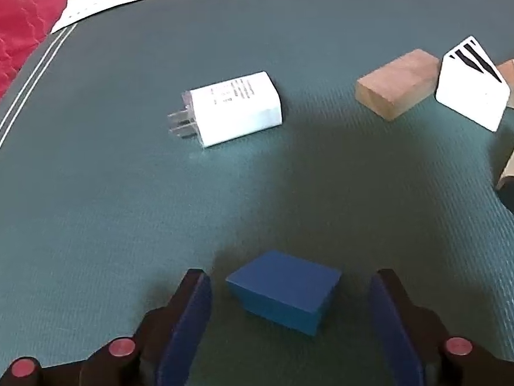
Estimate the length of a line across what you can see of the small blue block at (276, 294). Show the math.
Actual size ≈ 2.4 cm
Edges: (268, 319), (291, 256)
Size in pixels = √((291 - 268)² + (319 - 256)²) = 67 px
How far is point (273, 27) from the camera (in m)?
0.274
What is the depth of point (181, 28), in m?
0.294
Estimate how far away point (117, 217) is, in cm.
16.1
